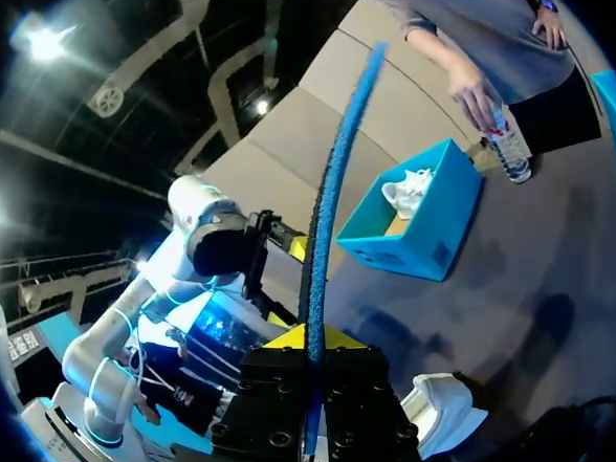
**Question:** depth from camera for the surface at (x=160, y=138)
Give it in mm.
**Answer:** Around 3496 millimeters.

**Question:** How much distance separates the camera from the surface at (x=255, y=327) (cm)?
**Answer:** It's about 203.8 centimeters away.

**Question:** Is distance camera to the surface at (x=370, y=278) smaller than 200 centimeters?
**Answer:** Yes

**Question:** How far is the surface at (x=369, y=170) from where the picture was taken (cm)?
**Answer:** The surface at (x=369, y=170) sits about 212.1 centimeters away.

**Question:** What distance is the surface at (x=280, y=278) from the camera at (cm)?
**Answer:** Looks like 191.2 centimeters.

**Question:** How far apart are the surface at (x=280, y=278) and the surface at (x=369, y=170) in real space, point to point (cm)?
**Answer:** approx 136.5 centimeters

